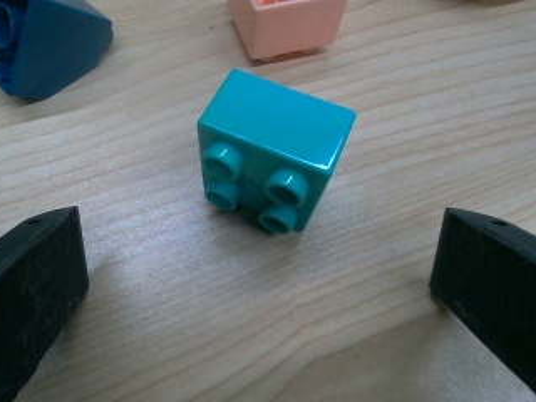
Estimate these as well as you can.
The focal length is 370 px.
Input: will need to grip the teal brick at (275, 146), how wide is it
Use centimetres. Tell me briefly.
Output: Width-wise, the teal brick at (275, 146) comes in at 3.1 cm.
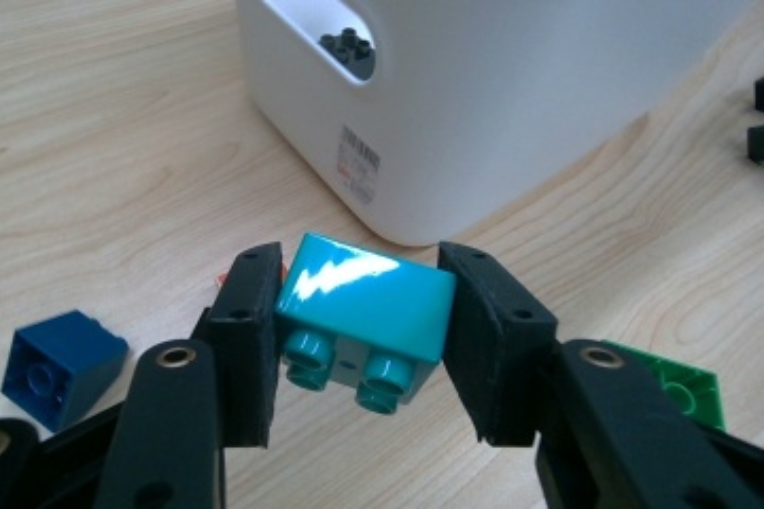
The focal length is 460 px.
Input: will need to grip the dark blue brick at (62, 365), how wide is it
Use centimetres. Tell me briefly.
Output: Width-wise, the dark blue brick at (62, 365) comes in at 4.1 cm.
